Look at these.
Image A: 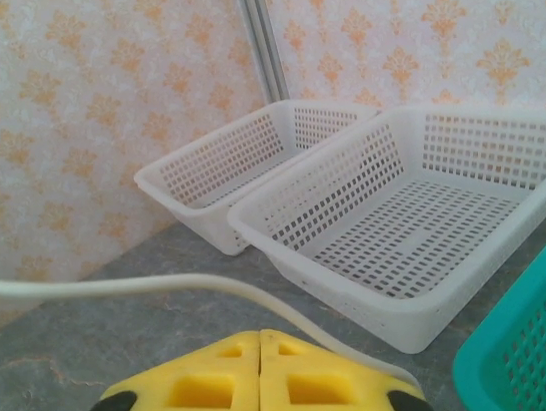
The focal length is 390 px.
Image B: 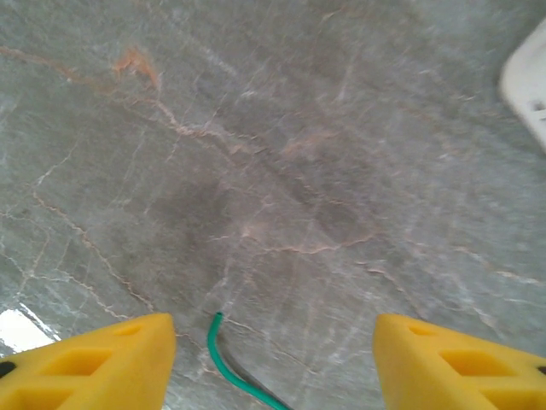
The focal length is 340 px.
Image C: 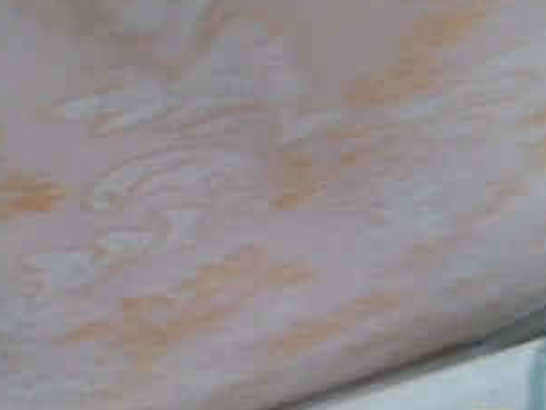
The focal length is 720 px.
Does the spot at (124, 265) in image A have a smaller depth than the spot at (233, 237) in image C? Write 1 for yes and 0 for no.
0

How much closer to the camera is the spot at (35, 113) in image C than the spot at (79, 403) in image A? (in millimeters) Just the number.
339

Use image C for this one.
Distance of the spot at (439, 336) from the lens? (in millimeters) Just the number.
376

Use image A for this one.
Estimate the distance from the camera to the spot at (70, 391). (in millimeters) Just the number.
422

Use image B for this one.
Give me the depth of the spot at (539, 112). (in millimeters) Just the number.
153

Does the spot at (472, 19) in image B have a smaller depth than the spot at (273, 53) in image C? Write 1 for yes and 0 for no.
0

